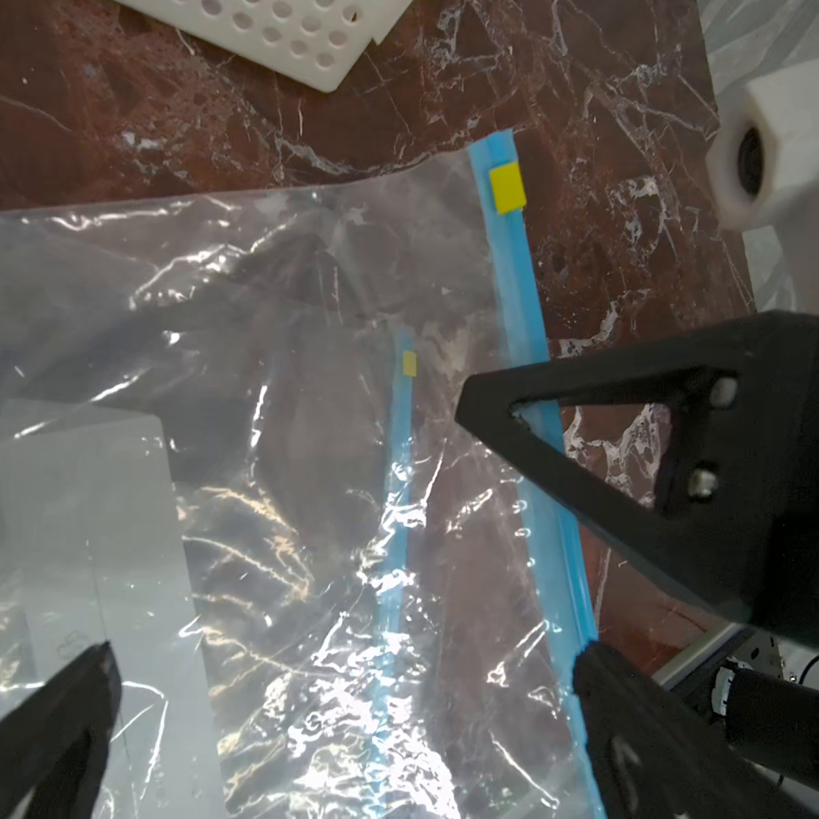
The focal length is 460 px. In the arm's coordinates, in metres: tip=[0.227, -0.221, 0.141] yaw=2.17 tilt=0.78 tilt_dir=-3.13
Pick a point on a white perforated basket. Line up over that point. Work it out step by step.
White perforated basket: pixel (306, 38)
Going straight down, the gripper lands at: (208, 567)
Error right in the image: about 0.035 m
Error up in the image: about 0.259 m
Image right, in the arm's axes = (cos(yaw), sin(yaw)) = (cos(2.17), sin(2.17)) = (-0.564, 0.826)
Image up, in the arm's axes = (-sin(yaw), cos(yaw)) = (-0.826, -0.564)
Move = error right * image right + error up * image up = 0.035 * (-0.564, 0.826) + 0.259 * (-0.826, -0.564) = (-0.234, -0.117) m
Target = tip + move = (0.227, -0.221) + (-0.234, -0.117) = (-0.007, -0.338) m
Length of the move = sqrt((-0.234)^2 + (-0.117)^2) = 0.262 m
Lined up already (within 0.02 m)? 0.262 >= 0.02, so no
